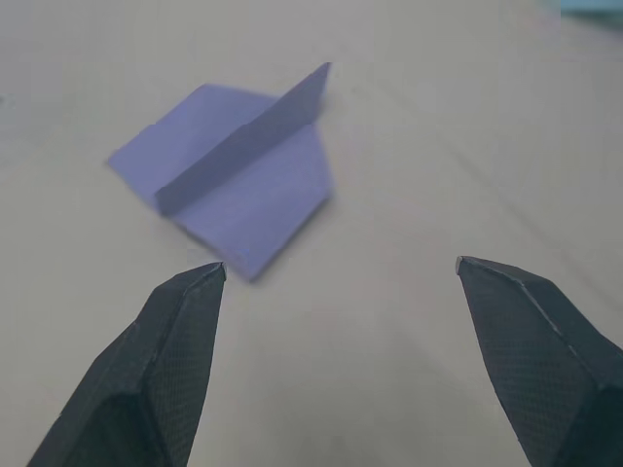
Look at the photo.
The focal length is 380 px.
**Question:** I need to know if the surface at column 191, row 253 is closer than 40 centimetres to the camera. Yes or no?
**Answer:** Yes

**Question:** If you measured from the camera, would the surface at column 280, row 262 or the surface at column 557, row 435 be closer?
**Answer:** The surface at column 557, row 435

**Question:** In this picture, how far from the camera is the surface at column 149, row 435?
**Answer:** Approximately 6.0 centimetres

